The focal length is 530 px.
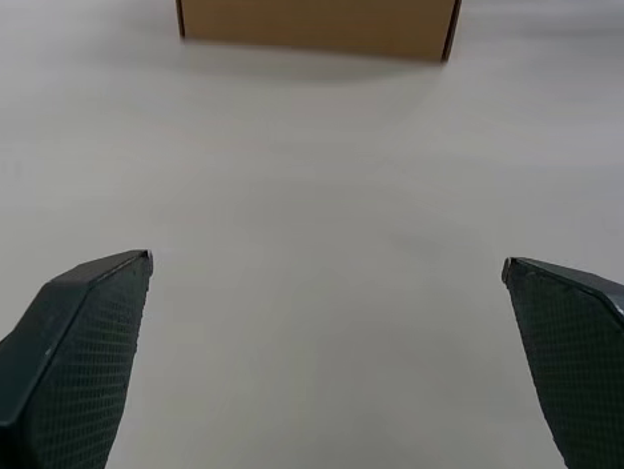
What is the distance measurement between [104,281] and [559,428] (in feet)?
0.240

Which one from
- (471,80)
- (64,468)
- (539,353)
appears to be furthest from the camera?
(471,80)

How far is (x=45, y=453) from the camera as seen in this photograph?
59 millimetres

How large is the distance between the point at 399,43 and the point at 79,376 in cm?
25.7

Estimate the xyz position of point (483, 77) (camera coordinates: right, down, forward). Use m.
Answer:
(0.086, -0.078, 0.265)

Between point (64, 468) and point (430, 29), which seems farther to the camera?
point (430, 29)

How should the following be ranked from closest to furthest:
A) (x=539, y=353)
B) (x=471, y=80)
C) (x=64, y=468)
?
(x=64, y=468) → (x=539, y=353) → (x=471, y=80)

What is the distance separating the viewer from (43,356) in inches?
2.40

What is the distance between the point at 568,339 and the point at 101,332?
0.070 metres

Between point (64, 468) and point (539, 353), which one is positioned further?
point (539, 353)

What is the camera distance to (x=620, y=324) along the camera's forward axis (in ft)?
0.230

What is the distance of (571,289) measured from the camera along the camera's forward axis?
0.266ft

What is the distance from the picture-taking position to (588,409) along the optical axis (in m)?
0.074

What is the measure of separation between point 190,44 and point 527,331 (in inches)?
10.56

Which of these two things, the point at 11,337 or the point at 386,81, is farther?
the point at 386,81

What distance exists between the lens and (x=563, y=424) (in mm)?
80

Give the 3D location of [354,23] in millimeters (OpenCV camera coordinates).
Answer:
(22, -112, 280)

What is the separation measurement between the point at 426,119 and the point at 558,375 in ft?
0.561

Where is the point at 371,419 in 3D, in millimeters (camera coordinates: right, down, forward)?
(12, 38, 108)

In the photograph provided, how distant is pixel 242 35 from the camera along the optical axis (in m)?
0.299

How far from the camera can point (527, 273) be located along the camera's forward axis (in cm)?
9.6

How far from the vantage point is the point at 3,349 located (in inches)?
2.42

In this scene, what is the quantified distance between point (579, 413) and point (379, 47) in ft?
0.797
